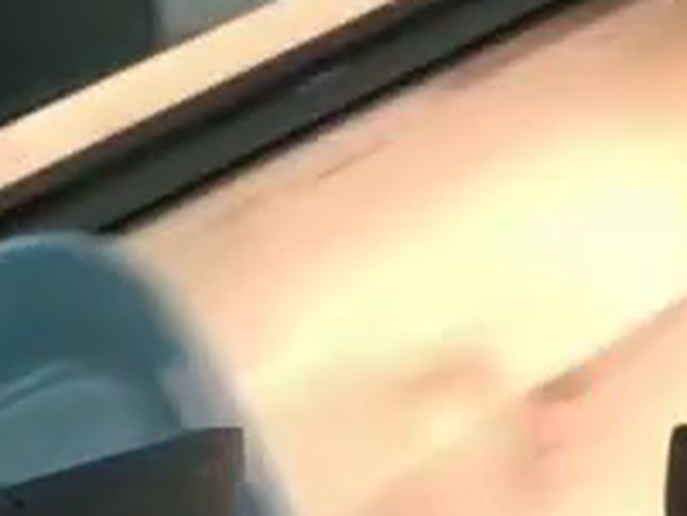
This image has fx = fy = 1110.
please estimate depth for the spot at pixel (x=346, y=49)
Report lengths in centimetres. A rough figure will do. 32 cm
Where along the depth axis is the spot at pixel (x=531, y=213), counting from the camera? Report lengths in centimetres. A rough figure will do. 32 cm
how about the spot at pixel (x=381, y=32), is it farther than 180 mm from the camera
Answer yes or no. Yes
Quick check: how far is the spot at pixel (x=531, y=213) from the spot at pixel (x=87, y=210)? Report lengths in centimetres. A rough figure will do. 13 cm
